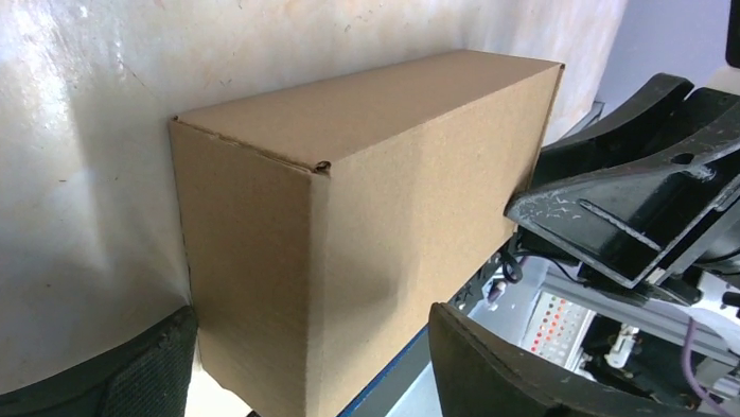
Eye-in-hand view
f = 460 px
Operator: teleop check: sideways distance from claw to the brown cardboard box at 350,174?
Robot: Right: 0.8 centimeters
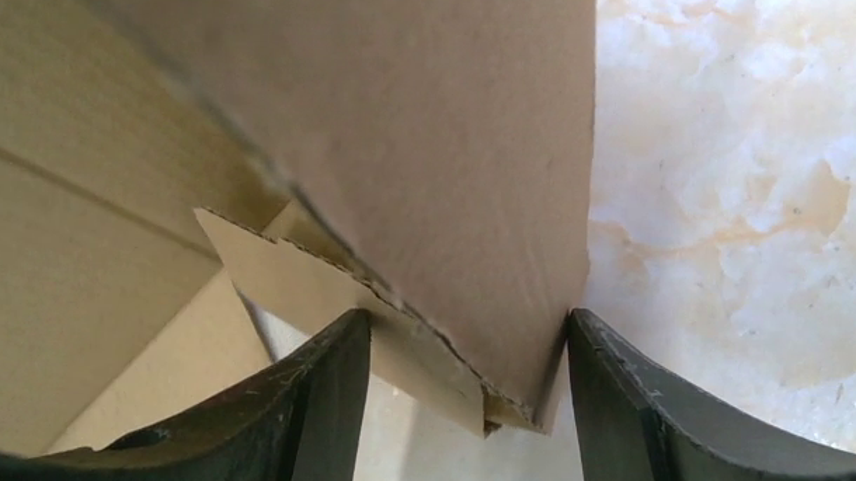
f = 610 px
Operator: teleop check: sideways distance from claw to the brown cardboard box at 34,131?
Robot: Left: 8.8 centimeters
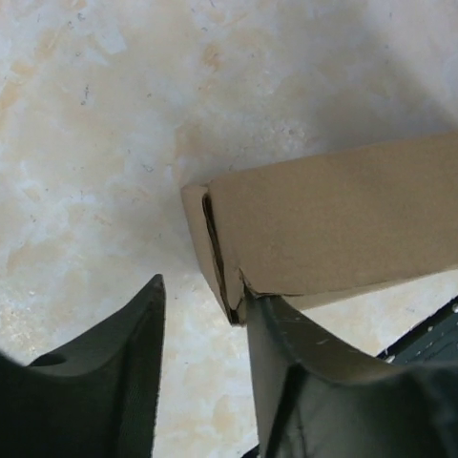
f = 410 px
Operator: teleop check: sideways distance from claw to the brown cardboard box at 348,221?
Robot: Right: 4.7 centimeters
